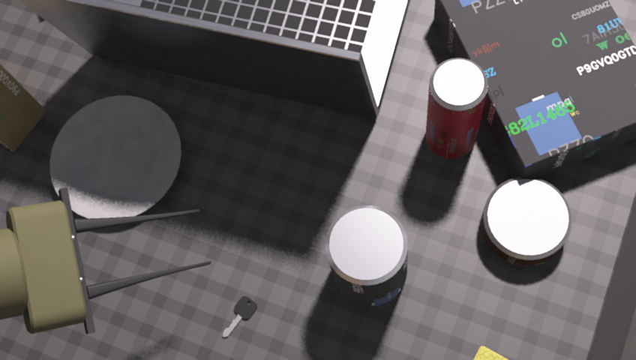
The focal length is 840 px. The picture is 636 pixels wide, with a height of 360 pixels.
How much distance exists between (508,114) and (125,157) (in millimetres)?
409

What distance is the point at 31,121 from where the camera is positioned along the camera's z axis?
3.057ft

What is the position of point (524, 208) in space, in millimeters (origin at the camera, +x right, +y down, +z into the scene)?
(202, 28, 822)

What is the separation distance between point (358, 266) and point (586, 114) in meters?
0.279

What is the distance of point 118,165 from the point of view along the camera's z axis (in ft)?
2.991

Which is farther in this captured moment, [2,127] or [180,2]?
[180,2]

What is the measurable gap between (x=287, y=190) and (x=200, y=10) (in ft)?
0.781

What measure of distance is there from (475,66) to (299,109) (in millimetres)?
223

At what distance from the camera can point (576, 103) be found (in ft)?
2.714

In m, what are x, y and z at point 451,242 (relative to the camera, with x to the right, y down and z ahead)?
(0.136, 0.064, 0.853)

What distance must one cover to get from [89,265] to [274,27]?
32.8 cm

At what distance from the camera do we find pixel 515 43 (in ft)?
2.803

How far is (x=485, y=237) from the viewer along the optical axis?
83.6 centimetres

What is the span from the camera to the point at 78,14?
0.783m

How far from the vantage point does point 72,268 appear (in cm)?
65.9

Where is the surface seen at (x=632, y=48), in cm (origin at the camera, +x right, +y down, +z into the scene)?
(31.5, -13.2, 84.1)

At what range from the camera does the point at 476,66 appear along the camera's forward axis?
30.25 inches

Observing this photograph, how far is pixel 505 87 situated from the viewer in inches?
33.07

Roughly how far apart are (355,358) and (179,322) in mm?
182

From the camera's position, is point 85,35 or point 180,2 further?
point 180,2
